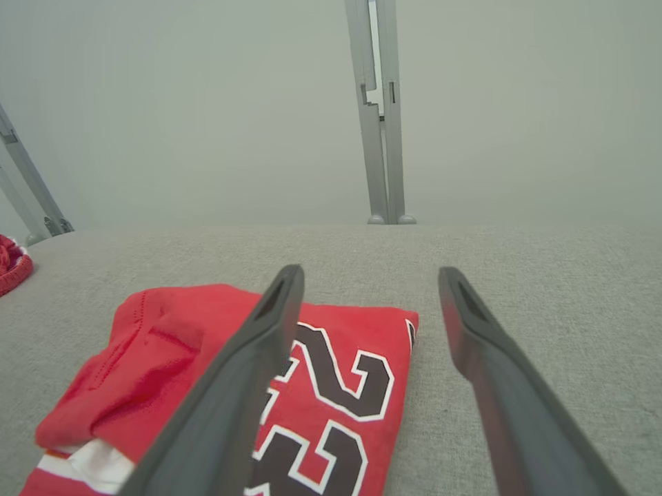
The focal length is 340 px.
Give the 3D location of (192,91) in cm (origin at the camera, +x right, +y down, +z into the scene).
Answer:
(-28.4, -32.3, 72.3)

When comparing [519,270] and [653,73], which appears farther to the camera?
[653,73]

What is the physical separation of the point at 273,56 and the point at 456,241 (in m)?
0.51

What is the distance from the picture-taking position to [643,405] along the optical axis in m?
0.18

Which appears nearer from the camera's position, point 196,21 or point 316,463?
point 316,463

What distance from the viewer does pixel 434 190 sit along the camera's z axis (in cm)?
67.2

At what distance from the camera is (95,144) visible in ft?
2.88

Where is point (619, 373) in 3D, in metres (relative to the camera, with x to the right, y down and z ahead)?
(0.179, 0.078, 0.194)

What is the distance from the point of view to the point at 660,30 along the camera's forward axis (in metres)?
0.44

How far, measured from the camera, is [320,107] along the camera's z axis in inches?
25.88

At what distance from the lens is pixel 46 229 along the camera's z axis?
1.00 metres

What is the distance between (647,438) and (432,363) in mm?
119

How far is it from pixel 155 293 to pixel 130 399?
0.09 meters

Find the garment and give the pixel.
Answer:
[152,365]

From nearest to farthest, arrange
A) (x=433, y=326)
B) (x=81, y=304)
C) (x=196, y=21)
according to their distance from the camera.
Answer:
(x=433, y=326), (x=81, y=304), (x=196, y=21)

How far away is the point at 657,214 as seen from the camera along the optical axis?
562mm

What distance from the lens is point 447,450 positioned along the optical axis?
17.7cm

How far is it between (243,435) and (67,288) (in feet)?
1.41
